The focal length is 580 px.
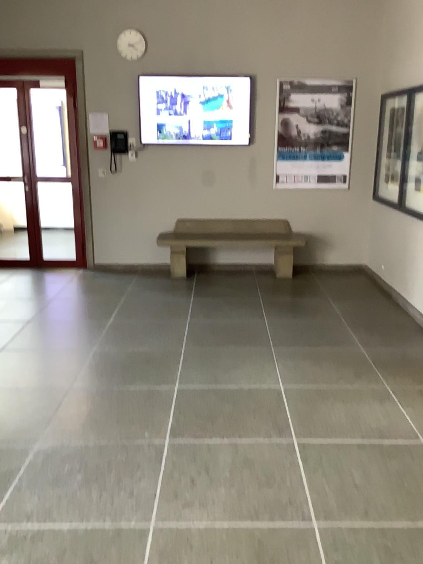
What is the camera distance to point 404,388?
12.1 feet

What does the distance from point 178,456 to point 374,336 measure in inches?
89.2

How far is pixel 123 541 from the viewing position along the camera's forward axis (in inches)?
92.4

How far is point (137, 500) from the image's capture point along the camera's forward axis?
8.54 ft

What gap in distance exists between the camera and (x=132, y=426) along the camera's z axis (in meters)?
3.24

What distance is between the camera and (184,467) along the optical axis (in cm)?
285

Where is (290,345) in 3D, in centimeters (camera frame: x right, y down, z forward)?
(61, 49, 444)

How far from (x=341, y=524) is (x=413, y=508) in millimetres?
351

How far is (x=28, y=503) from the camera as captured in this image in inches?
102

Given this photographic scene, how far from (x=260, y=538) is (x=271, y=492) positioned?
32 cm

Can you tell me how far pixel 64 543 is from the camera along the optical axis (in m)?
2.34

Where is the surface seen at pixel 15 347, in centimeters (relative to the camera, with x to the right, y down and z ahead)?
(-148, 50, 440)

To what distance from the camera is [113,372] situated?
3952mm

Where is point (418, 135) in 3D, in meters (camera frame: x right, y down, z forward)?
(1.78, -1.26, 4.91)

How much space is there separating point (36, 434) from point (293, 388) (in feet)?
5.16

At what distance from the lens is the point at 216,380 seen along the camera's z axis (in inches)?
151
